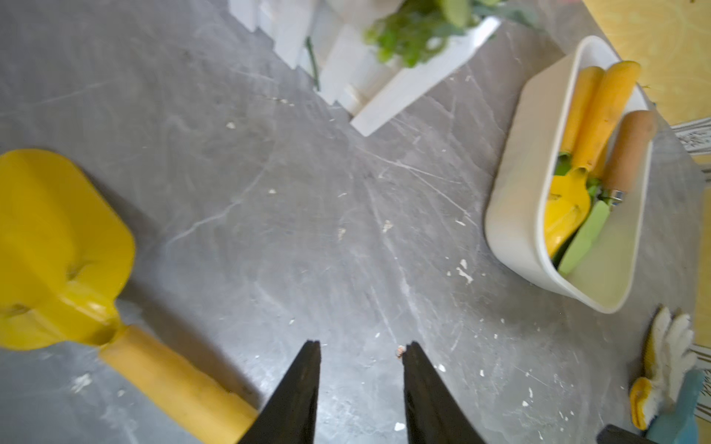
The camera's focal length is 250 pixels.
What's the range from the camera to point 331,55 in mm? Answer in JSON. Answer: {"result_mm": 155}
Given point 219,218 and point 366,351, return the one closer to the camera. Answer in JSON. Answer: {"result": "point 219,218"}
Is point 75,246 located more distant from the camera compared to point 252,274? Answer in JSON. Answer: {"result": false}
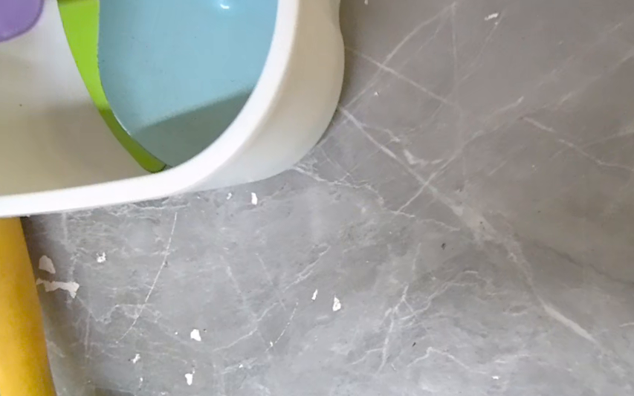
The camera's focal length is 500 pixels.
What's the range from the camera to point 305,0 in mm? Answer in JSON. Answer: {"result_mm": 140}
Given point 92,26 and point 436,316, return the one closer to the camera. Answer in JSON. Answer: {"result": "point 436,316"}
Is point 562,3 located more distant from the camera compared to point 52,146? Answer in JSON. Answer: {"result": false}
